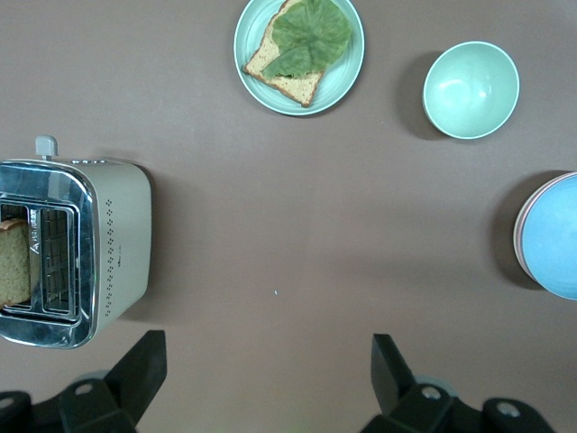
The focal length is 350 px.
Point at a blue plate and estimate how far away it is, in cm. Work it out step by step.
Pixel: (559, 236)
Endpoints: (544, 184), (544, 288)
Apparent size = 288 - 184 = 104 px
Real size ≈ 16.5 cm
Depth = focal length * real size / apparent size = 350 * 16.5 / 104 = 55.5 cm
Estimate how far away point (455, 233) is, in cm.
58.5
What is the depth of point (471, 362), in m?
0.622
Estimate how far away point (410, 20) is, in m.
0.534
